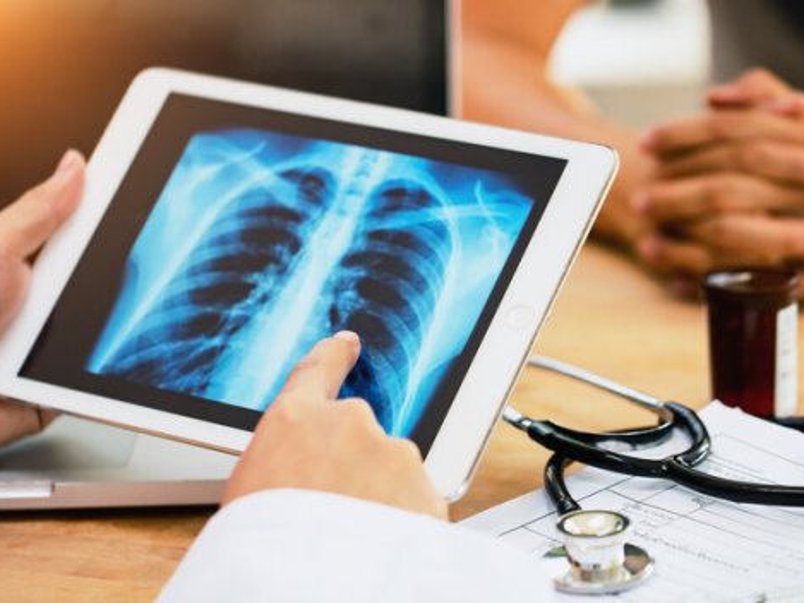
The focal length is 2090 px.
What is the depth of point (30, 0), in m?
1.105
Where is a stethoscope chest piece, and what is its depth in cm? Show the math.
Location: (600, 554)
Edges: (559, 519), (638, 585)
Size in pixels = √((638 - 559)² + (585 - 519)²) = 103 px
Actual size ≈ 4.3 cm
Depth = focal length · actual size / size in pixels = 2090 · 4.3 / 103 = 87.3 cm
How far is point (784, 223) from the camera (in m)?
1.311
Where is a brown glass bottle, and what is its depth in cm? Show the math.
Location: (753, 340)
Edges: (748, 269), (760, 415)
Size in pixels = √((760 - 748)² + (415 - 269)²) = 146 px
Actual size ≈ 7.6 cm
Depth = focal length · actual size / size in pixels = 2090 · 7.6 / 146 = 108.8 cm
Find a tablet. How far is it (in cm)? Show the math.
Location: (299, 264)
Edges: (31, 290), (582, 238)
Size in pixels = √((582 - 31)² + (290 - 238)²) = 553 px
Actual size ≈ 26.8 cm
Depth = focal length · actual size / size in pixels = 2090 · 26.8 / 553 = 101.3 cm
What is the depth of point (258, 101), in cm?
106.8
